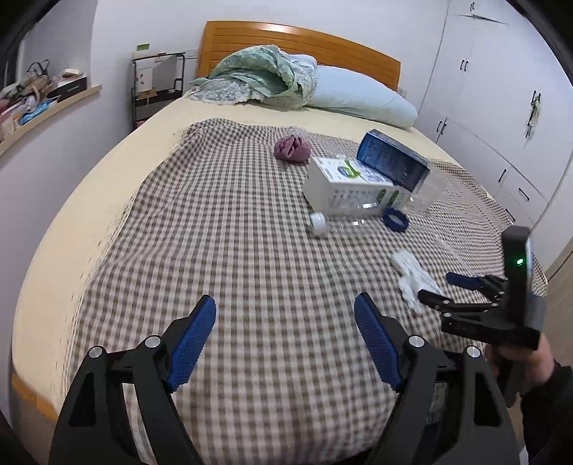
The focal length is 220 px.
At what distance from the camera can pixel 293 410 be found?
0.518 feet

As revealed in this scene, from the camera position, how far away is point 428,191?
0.455 metres

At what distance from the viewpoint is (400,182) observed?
346 millimetres

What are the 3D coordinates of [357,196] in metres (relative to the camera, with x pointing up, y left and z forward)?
(0.071, -0.119, 0.338)

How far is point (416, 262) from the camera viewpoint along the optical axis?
313 millimetres

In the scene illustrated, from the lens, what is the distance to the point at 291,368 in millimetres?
188

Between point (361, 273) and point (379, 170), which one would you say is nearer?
point (361, 273)

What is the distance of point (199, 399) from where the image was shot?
0.492ft

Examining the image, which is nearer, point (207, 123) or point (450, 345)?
point (450, 345)

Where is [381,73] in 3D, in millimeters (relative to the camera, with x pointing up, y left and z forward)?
(1530, -894, 1435)

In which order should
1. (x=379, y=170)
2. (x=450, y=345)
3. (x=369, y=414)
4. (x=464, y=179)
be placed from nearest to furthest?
1. (x=369, y=414)
2. (x=450, y=345)
3. (x=379, y=170)
4. (x=464, y=179)

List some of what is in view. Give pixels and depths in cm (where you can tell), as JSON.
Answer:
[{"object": "purple wad", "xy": [292, 148], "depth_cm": 44.1}, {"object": "cluttered shelf", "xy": [39, 104]}, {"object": "pale blue pillow", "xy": [362, 97], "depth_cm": 105.5}, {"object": "checked blanket", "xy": [233, 250], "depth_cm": 27.8}, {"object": "green lace cover", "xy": [265, 79]}, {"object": "wooden headboard", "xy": [297, 39]}]

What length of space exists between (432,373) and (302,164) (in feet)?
1.557

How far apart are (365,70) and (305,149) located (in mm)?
1756

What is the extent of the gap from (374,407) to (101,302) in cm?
32.3

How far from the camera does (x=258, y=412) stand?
0.153 metres

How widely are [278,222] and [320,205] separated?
72 mm

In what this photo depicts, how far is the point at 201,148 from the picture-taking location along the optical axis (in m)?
0.441
